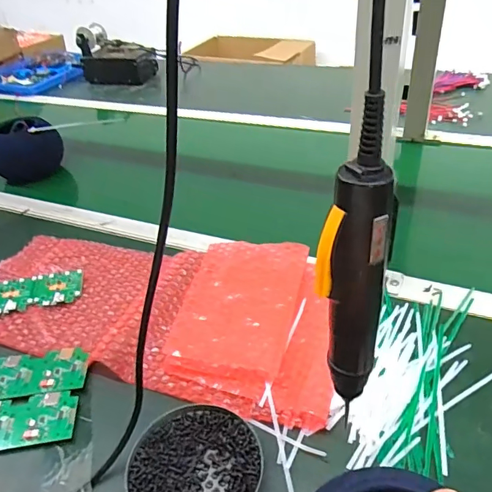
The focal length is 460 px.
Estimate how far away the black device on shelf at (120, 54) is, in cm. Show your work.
Edges: (81, 53), (156, 53)
True size parallel to the image plane ≈ 20.9 cm
Size in pixels = 156 - 81 = 75 px
Distance from the camera = focal length * true size / size in pixels = 460 * 20.9 / 75 = 128.2 cm
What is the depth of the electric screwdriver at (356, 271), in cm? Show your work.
Edges: (383, 92), (336, 391)
True size parallel to the image plane ≈ 18.8 cm
Size in pixels = sqrt((383 - 336)^2 + (391 - 92)^2) = 303 px
Distance from the camera = focal length * true size / size in pixels = 460 * 18.8 / 303 = 28.5 cm
